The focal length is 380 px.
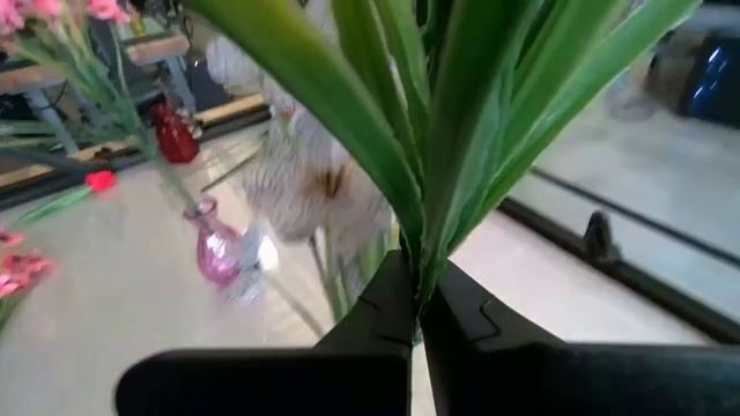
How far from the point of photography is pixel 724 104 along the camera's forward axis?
6.907 ft

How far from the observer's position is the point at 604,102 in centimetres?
252.6

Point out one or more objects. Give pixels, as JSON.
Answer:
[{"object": "blossoms", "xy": [312, 173]}]

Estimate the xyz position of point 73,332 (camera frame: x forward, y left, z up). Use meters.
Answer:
(0.427, 0.341, -0.147)

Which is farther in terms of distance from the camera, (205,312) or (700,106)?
(700,106)

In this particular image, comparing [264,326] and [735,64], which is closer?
[264,326]

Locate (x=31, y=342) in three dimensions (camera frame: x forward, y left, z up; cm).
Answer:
(42.1, 38.2, -15.6)

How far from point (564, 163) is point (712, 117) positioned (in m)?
1.02

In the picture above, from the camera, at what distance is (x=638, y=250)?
4.842ft

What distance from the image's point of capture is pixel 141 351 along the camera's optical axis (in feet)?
1.30

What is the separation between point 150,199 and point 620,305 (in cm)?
69.3

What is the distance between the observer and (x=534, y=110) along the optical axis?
78 millimetres

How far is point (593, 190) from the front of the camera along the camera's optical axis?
1.80 metres

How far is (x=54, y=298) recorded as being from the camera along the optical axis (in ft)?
1.55

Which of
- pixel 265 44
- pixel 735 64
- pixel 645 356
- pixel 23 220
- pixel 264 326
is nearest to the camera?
pixel 645 356

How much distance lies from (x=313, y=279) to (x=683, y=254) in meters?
1.63

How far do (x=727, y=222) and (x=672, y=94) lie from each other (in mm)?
1302

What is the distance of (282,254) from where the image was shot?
49.1 centimetres
